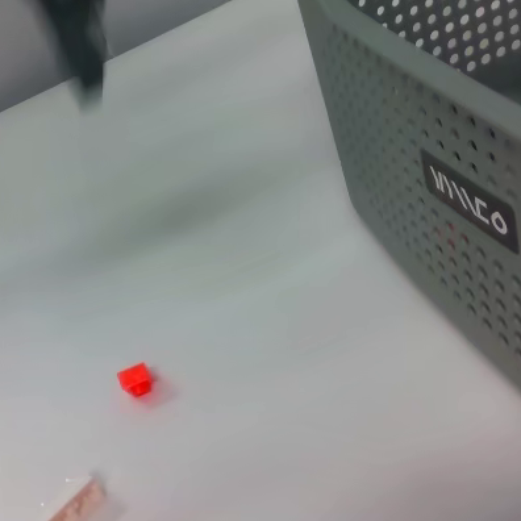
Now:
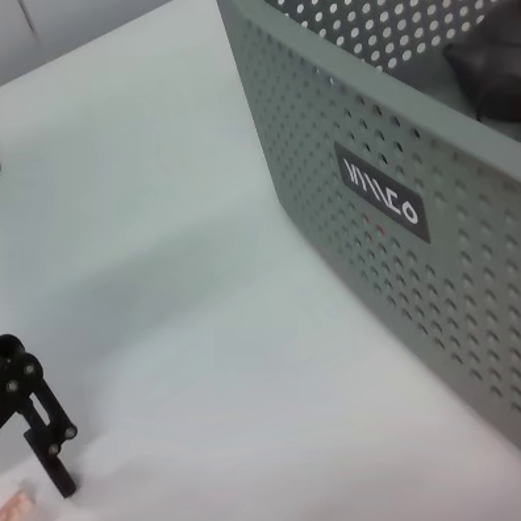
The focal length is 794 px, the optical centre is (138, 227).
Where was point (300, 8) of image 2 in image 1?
[381, 10]
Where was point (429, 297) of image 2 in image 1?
[513, 308]
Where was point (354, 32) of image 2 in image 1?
[434, 34]
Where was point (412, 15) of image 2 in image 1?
[493, 18]
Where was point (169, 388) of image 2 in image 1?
[238, 386]
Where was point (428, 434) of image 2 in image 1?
[504, 444]
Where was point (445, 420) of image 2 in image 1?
out of view
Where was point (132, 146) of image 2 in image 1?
[199, 144]
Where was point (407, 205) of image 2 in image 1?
[496, 216]
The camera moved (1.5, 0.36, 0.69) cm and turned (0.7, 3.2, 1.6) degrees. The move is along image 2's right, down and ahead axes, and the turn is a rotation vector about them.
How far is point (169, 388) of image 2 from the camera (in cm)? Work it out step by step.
Match in image 1: (238, 386)
Lens distortion: small
With the camera's turn undone = (238, 386) rotated by (-0.7, -3.2, -1.6) degrees = (198, 393)
Shift in x = 198 - 169 = 29 px
Pixels from centre = 198 - 138 = 60 px
Depth = (focal length × move right - pixels from centre × move ahead) / shift = (794 × 1.5 - 60 × 0.69) / 29 = (1191 - 41.4) / 29 = 1149.6 / 29 = 39.6 cm
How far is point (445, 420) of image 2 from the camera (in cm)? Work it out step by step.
Match in image 1: out of view, so can't triangulate
Depth by eye ≈ 33.6 cm
